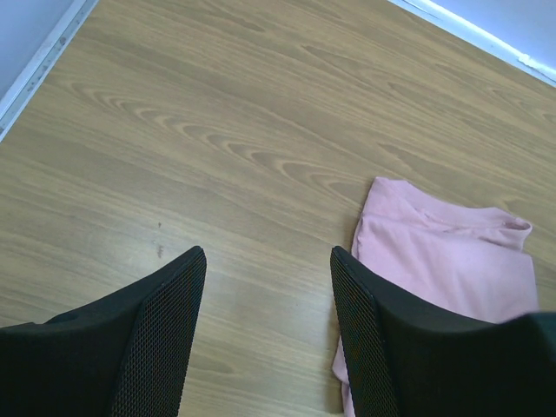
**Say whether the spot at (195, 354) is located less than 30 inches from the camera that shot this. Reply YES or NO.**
YES

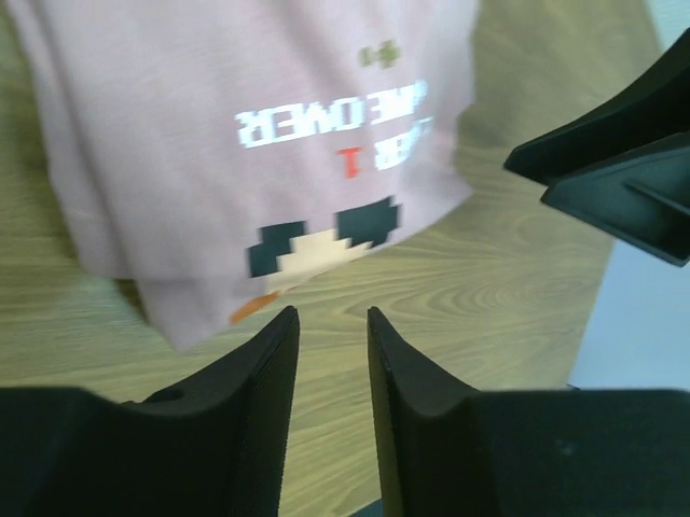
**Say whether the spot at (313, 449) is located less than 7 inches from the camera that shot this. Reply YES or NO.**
NO

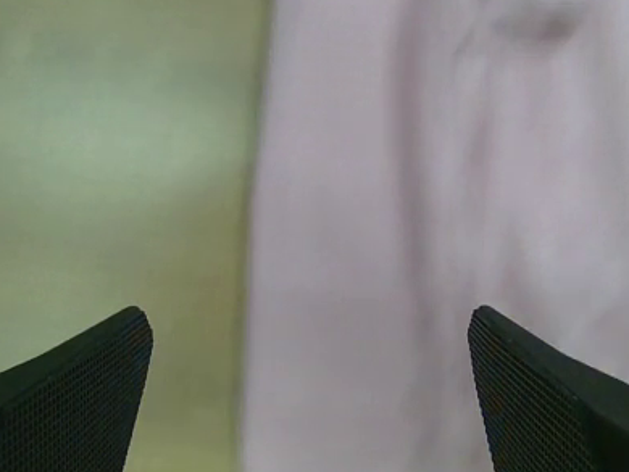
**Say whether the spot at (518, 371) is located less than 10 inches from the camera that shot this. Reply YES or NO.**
YES

